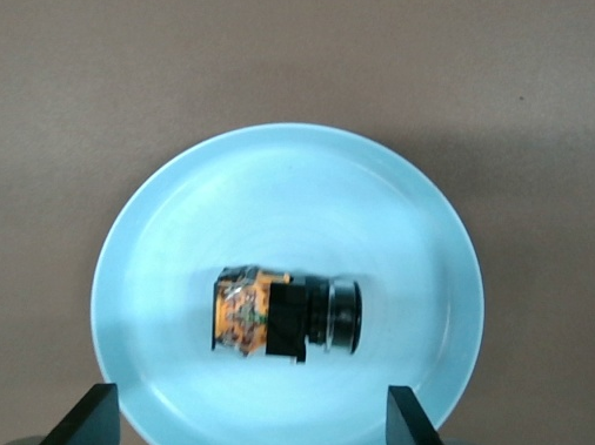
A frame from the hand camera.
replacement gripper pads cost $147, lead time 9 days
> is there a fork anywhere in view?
No, there's no fork in view.
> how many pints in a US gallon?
8 pints
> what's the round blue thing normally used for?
It's a plate, normally used for serving or holding food.
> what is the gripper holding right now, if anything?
Nothing, the jaws are open and empty.
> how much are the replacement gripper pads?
$147
> Find the real distance, not the image one, between the point at <5, 62> and the spot seen at <283, 317>. I need it in centimeters.
about 17.5 cm
